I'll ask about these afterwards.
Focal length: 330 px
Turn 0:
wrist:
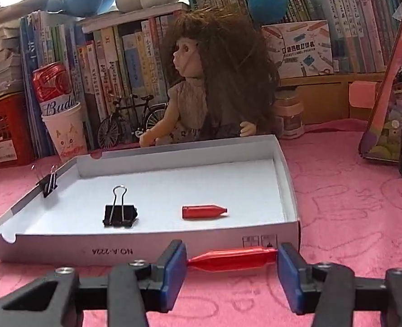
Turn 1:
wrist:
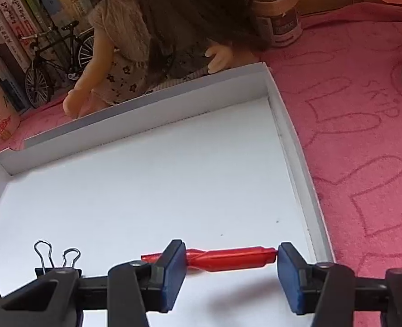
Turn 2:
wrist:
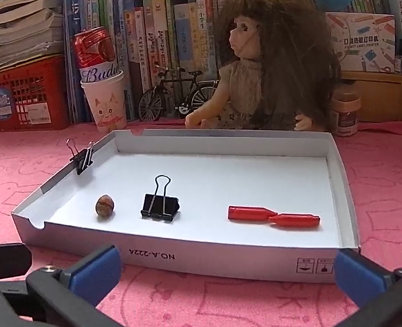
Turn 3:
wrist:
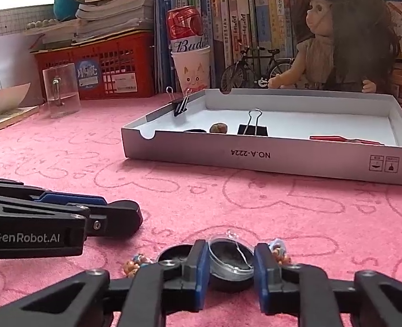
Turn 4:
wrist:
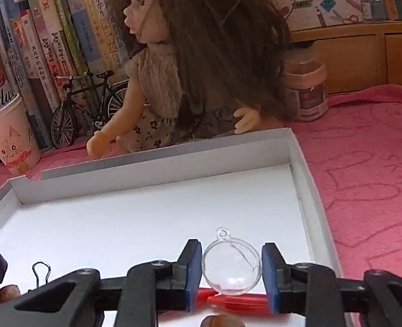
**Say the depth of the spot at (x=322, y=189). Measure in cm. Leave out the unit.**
25.1

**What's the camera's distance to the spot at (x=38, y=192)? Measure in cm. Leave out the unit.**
33.1

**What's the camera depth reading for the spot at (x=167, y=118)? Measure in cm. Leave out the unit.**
36.7

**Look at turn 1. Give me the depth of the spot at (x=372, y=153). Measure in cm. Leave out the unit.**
21.1

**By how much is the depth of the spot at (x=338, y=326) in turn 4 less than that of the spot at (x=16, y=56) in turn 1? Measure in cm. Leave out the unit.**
36.6

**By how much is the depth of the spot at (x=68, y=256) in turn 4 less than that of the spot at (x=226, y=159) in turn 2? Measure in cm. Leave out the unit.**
18.5

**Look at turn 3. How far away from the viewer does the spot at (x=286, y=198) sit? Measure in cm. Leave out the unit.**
26.6

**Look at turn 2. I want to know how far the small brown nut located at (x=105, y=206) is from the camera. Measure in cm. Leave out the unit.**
32.5

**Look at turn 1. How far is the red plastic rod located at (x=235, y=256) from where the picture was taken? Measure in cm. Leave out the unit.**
16.3

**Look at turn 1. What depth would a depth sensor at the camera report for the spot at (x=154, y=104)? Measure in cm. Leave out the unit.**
28.8

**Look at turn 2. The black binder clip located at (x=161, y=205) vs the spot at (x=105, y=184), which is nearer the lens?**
black binder clip located at (x=161, y=205)

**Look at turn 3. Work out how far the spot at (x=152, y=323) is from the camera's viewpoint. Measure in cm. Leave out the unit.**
6.5

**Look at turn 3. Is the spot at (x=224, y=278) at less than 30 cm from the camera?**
Yes

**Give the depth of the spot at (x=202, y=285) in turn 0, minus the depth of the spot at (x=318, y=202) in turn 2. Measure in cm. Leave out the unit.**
-8.1

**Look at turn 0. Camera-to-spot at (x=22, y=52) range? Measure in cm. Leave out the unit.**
59.6

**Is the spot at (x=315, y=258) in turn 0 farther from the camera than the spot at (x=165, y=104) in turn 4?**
No

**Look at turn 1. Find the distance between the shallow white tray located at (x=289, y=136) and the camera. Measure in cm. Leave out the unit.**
20.6

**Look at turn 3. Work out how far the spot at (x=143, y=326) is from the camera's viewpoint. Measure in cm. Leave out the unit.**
6.4

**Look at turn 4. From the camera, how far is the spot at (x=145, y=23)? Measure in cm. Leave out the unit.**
30.4

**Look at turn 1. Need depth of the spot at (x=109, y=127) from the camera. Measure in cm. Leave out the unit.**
30.2

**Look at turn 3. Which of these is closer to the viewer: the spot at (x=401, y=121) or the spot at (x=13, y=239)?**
spot at (x=13, y=239)

